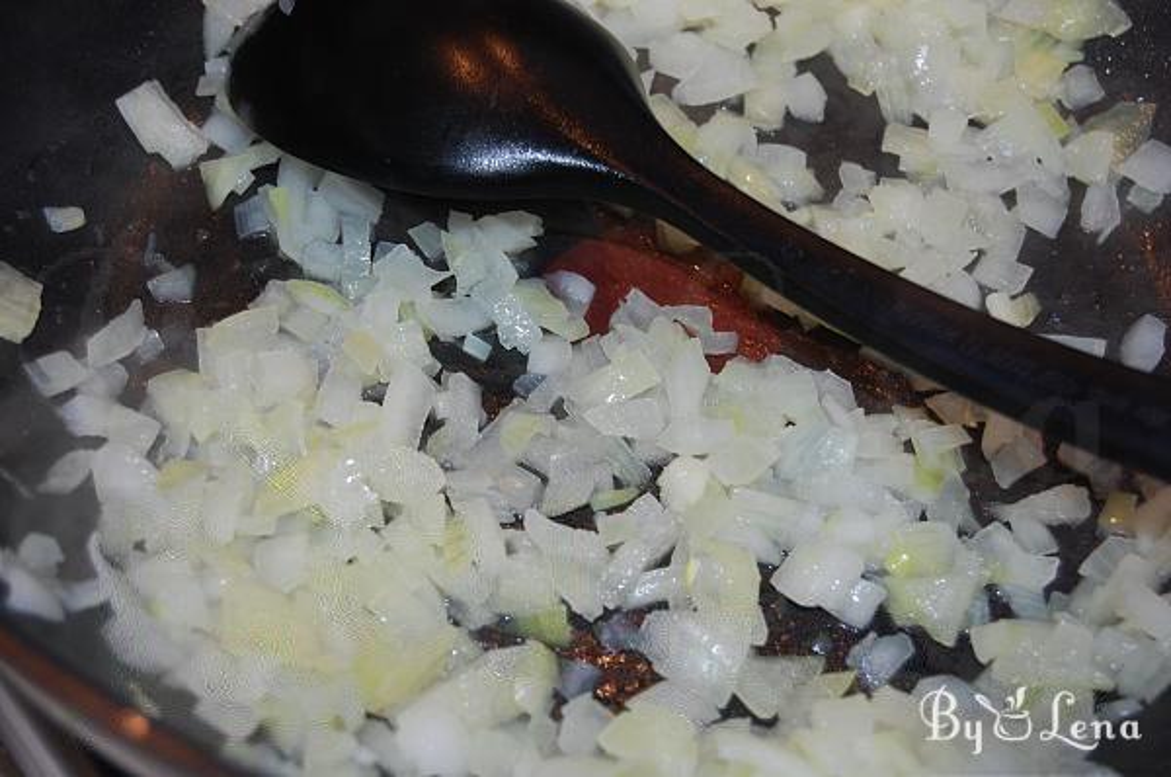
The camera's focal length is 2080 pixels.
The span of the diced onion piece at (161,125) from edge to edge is 8mm.
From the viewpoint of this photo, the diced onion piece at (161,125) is 306mm away.
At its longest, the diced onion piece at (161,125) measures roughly 14mm.
